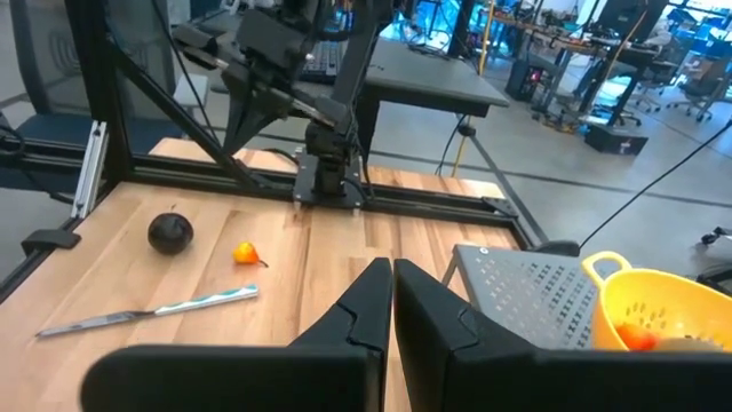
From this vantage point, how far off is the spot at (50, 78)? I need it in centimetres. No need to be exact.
It's roughly 134 centimetres from the lens.
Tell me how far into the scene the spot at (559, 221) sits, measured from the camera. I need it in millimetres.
The camera is 2558 millimetres from the spot at (559, 221).
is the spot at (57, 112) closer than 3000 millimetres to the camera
Yes.
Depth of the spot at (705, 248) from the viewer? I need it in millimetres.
2578 millimetres or so.
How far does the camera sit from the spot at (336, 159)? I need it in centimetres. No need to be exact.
Depth: 65 centimetres.
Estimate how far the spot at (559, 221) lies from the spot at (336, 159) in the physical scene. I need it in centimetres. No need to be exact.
Roughly 238 centimetres in a straight line.
